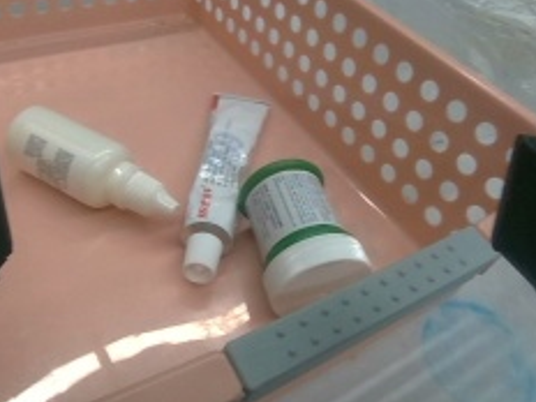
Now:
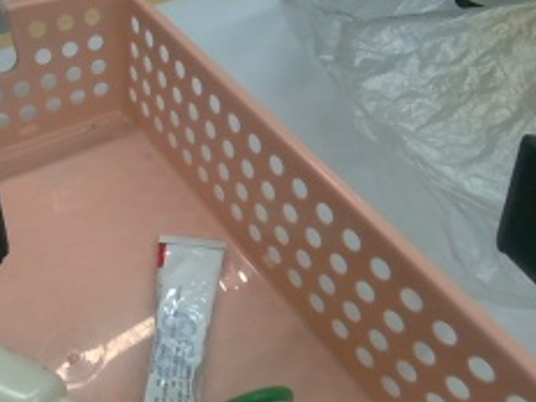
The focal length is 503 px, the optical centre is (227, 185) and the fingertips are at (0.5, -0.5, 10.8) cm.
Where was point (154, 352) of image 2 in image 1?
[206, 153]
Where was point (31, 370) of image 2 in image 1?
[104, 141]
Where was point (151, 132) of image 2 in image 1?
[211, 26]
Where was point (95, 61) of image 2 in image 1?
out of view
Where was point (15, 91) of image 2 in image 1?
out of view
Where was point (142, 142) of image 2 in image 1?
[202, 36]
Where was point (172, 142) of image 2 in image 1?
[230, 28]
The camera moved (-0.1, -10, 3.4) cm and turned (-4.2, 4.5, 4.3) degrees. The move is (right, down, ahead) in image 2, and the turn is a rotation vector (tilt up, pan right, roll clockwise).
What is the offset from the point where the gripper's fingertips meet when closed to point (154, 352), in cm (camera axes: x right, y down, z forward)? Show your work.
Match in image 1: (206, 153)
Lens distortion: small
With the camera's turn undone = (206, 153) rotated by (4.2, -4.5, -4.3) degrees = (162, 119)
Shift in y = 119 - 352 = -233 px
Pixels from centre = 119 - 185 = -66 px
Depth = (focal length × move down - pixels from centre × move ahead) / shift = (503 × (-10) - (-66) × 3.4) / (-233) = (-5030 - (-224.4)) / (-233) = -4805.6 / (-233) = 20.6 cm
Right of the camera = (x - centre x) × depth / focal length = (154 - 227) × 20.6 / 503 = -3.0 cm
Down from the camera = (y - centre y) × depth / focal length = (352 - 185) × 20.6 / 503 = 6.8 cm
Offset = (right, down, depth) - fingertips = (-3.0, 6.8, 20.6) - (0.5, -0.5, 10.8) = (-3.5, 7.3, 9.8) cm
If I closed now, would that point be between the fingertips? no
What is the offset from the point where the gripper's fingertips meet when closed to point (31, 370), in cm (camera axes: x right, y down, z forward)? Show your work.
Match in image 1: (104, 141)
Lens distortion: small
With the camera's turn undone = (104, 141) rotated by (4.2, -4.5, -4.3) degrees = (55, 113)
Shift in y = 113 - 370 = -257 px
Pixels from centre = 113 - 185 = -72 px
Depth = (focal length × move down - pixels from centre × move ahead) / shift = (503 × (-10) - (-72) × 3.4) / (-257) = (-5030 - (-244.8)) / (-257) = -4785.2 / (-257) = 18.6 cm
Right of the camera = (x - centre x) × depth / focal length = (31 - 227) × 18.6 / 503 = -7.2 cm
Down from the camera = (y - centre y) × depth / focal length = (370 - 185) × 18.6 / 503 = 6.8 cm
Offset = (right, down, depth) - fingertips = (-7.2, 6.8, 18.6) - (0.5, -0.5, 10.8) = (-7.7, 7.3, 7.8) cm
If I closed now, would that point be between the fingertips? no
